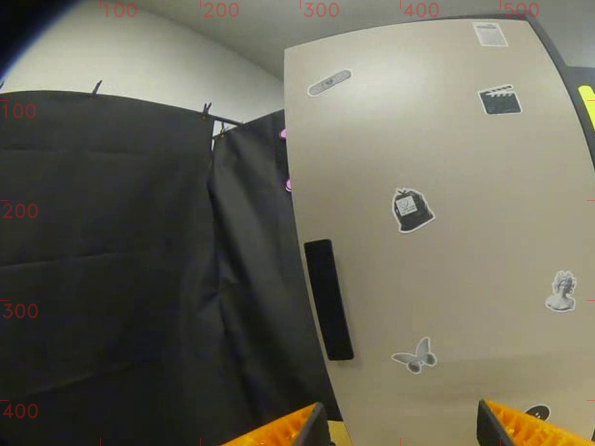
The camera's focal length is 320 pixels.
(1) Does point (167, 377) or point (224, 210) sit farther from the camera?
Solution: point (224, 210)
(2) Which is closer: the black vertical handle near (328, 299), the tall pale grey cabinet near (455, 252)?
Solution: the tall pale grey cabinet
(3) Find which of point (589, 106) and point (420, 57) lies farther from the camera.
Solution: point (589, 106)
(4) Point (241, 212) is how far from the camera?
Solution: roughly 1167 millimeters
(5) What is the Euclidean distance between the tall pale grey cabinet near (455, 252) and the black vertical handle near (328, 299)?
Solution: roughly 138 millimeters
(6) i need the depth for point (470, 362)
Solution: roughly 251 millimeters
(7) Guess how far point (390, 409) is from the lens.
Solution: roughly 280 millimeters
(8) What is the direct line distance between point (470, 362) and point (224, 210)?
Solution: roughly 1057 millimeters
